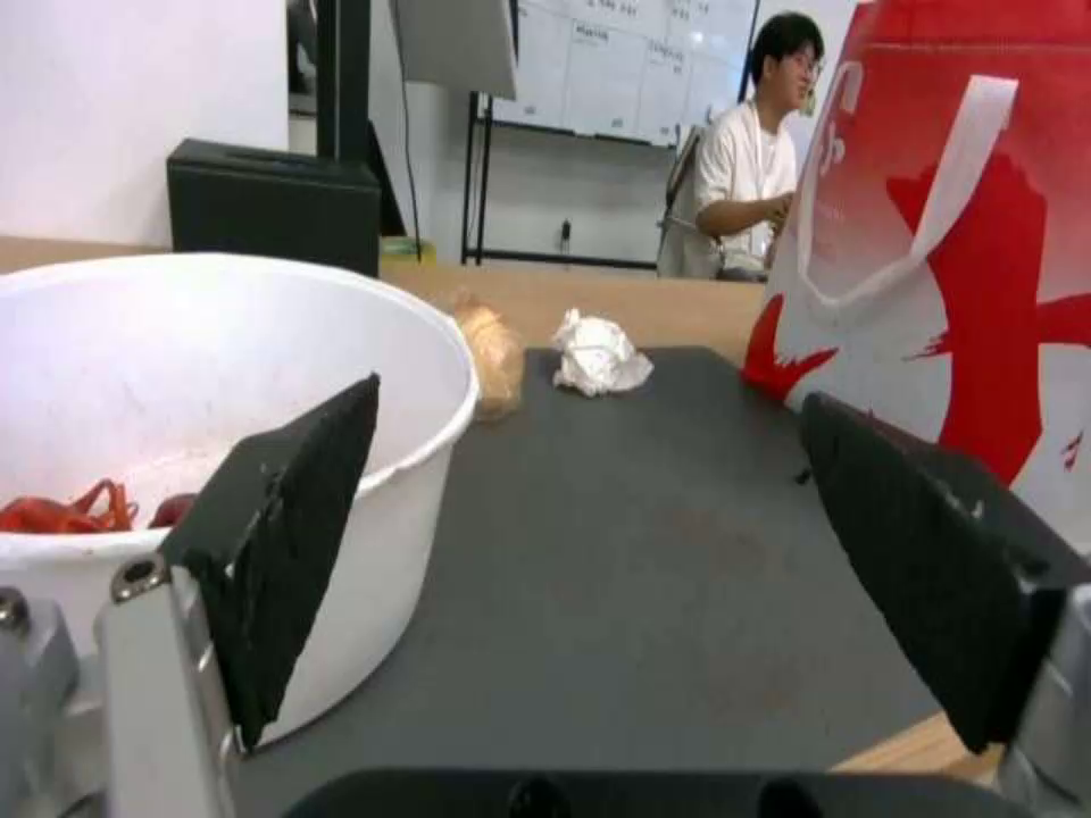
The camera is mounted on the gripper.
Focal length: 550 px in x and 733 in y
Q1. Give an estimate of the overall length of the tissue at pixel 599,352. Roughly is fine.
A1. Approximately 92 mm.

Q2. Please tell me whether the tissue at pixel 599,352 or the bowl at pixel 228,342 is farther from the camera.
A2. The tissue.

